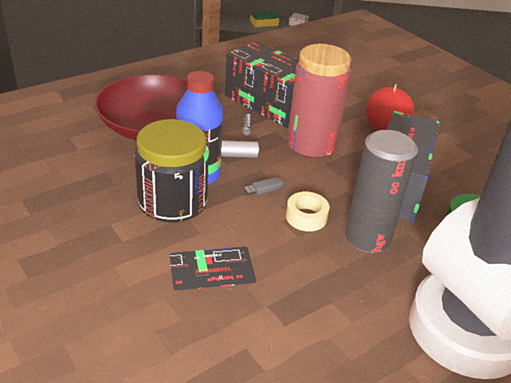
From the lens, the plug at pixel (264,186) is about 0.738 m away.
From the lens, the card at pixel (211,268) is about 0.637 m away.
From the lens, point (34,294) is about 0.593 m away.
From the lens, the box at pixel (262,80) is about 0.854 m away.
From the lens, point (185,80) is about 0.867 m away.
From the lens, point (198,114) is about 0.687 m away.
